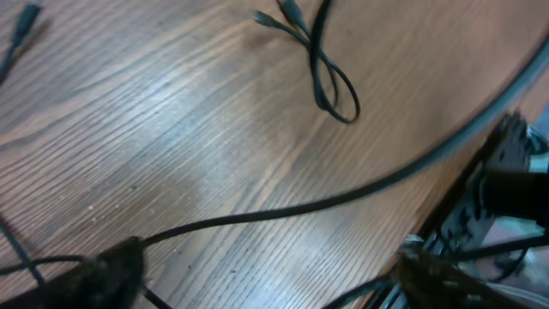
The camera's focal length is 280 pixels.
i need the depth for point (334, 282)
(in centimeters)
31.8 cm
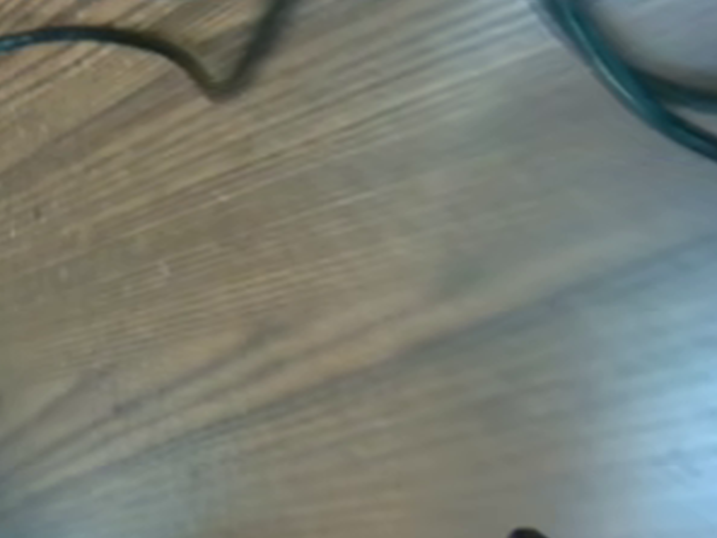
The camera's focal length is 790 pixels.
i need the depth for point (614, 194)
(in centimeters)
20.7 cm
